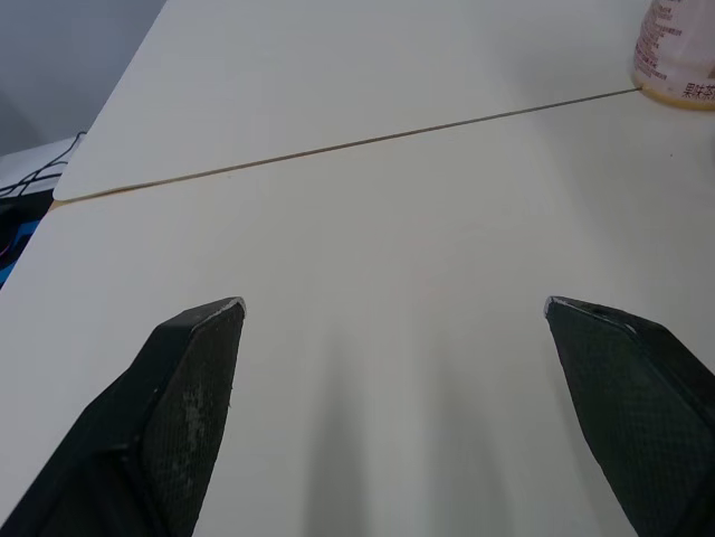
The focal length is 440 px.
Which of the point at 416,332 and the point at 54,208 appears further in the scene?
the point at 54,208

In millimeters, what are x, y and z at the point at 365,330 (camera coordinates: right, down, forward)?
(3, 24, 172)

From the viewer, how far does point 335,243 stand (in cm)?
20.4

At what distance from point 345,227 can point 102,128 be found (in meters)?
0.227

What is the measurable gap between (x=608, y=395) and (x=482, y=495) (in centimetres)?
6.8

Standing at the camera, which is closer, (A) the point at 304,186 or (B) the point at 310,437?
(B) the point at 310,437

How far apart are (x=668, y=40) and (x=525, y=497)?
20.7 centimetres

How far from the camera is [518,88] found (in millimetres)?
253

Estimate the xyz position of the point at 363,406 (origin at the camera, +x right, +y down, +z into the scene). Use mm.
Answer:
(2, 48, 155)

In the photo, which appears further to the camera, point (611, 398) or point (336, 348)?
point (336, 348)

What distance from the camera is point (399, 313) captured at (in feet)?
0.569

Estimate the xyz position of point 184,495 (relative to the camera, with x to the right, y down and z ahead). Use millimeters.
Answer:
(-27, 34, 67)

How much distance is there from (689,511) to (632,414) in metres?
0.014

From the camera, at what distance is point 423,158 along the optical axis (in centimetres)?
23.4

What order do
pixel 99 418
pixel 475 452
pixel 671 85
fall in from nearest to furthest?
pixel 99 418 < pixel 475 452 < pixel 671 85

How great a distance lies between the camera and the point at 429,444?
0.466 ft

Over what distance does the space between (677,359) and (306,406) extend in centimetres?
11.9

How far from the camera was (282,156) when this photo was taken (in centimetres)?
25.2

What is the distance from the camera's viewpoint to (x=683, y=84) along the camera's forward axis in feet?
0.672

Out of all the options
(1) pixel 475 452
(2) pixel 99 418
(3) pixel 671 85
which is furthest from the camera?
(3) pixel 671 85

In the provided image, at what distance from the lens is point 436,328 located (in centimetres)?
16.6

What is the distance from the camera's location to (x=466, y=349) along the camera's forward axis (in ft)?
0.516
